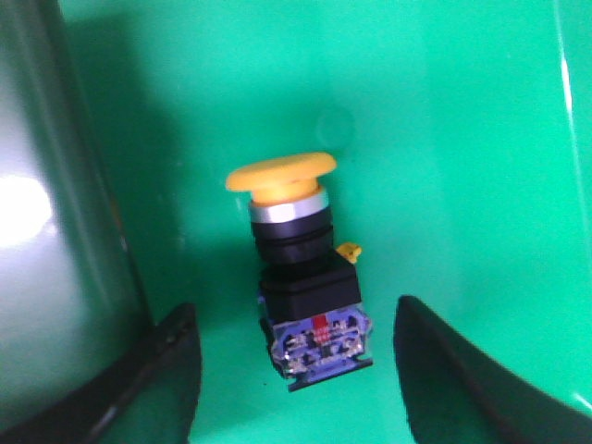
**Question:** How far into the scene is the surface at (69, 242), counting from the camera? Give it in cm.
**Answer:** 8.9 cm

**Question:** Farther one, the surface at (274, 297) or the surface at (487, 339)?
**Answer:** the surface at (487, 339)

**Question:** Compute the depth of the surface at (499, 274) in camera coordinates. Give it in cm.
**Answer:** 17.8 cm

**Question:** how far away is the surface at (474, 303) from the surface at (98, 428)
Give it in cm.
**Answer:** 14.8 cm

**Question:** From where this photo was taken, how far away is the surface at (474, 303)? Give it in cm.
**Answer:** 17.6 cm

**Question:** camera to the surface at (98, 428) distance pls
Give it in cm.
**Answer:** 6.4 cm

